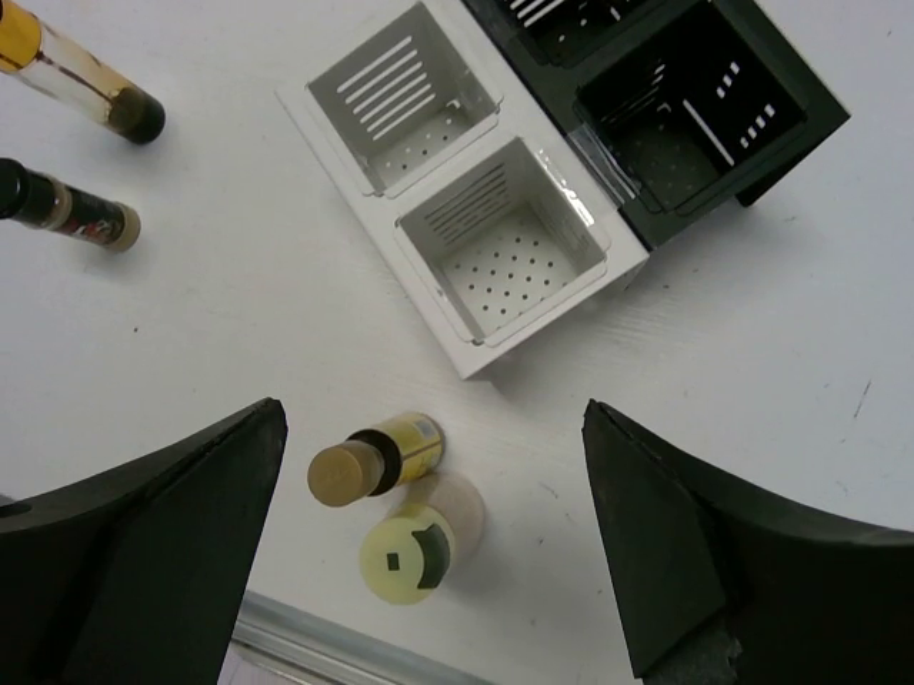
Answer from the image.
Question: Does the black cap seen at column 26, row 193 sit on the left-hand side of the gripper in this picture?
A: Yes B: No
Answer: A

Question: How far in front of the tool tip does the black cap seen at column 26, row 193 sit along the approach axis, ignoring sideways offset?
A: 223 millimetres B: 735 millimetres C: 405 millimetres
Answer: A

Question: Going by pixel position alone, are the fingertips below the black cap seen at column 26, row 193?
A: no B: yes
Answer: B

